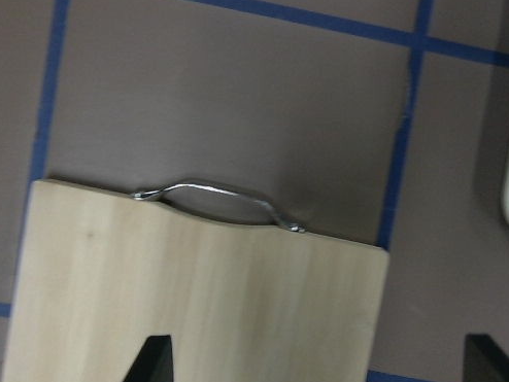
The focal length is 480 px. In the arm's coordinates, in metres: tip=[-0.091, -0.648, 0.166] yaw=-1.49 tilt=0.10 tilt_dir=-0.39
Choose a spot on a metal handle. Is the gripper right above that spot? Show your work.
Metal handle: at (279, 218)
Going straight down, the gripper lands at: (286, 257)
Error right in the image ≈ -0.003 m
Error up in the image ≈ 0.025 m
Image right, in the arm's axes = (cos(yaw), sin(yaw)) = (cos(-1.49), sin(-1.49)) = (0.081, -0.997)
Image up, in the arm's axes = (-sin(yaw), cos(yaw)) = (0.997, 0.081)
Move = error right × image right + error up × image up = -0.003 × (0.081, -0.997) + 0.025 × (0.997, 0.081) = (0.025, 0.005) m
Goal = tip + move = (-0.091, -0.648) + (0.025, 0.005) = (-0.066, -0.643) m
Length of the move = √(0.025² + 0.005²) = 0.025 m
Lined up (within 0.02 m)? 0.025 ≥ 0.02, so no
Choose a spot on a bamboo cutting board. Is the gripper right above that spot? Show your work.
Bamboo cutting board: at (268, 309)
Going straight down, the gripper lands at: (286, 257)
Error right in the image ≈ -0.012 m
Error up in the image ≈ -0.035 m
Image right, in the arm's axes = (cos(yaw), sin(yaw)) = (cos(-1.49), sin(-1.49)) = (0.081, -0.997)
Image up, in the arm's axes = (-sin(yaw), cos(yaw)) = (0.997, 0.081)
Move = error right × image right + error up × image up = -0.012 × (0.081, -0.997) + (-0.035) × (0.997, 0.081) = (-0.036, 0.009) m
Goal = tip + move = (-0.091, -0.648) + (-0.036, 0.009) = (-0.127, -0.639) m
Length of the move = √((-0.036)² + 0.009²) = 0.037 m
Lined up (within 0.02 m)? 0.037 ≥ 0.02, so no
